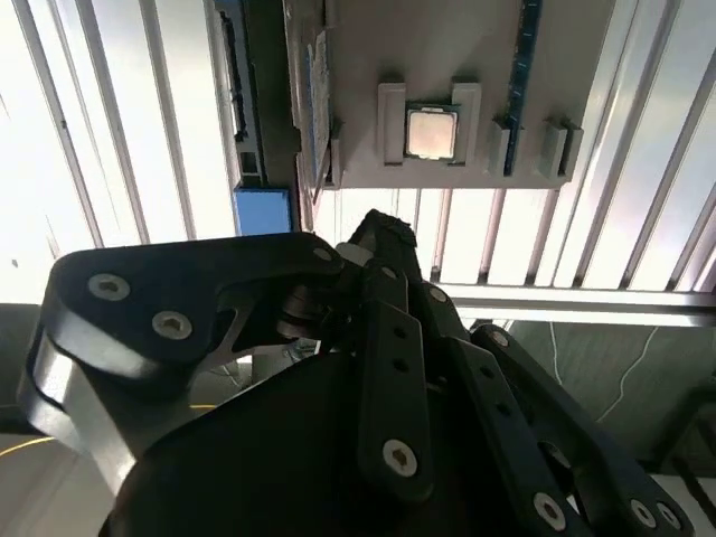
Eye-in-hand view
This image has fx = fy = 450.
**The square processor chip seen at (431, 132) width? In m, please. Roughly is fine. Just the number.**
0.03

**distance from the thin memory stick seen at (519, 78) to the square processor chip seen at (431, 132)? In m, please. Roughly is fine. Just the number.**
0.06

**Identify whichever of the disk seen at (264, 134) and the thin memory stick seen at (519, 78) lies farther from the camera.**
thin memory stick

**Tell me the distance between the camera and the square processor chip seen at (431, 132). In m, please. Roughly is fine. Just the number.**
0.29

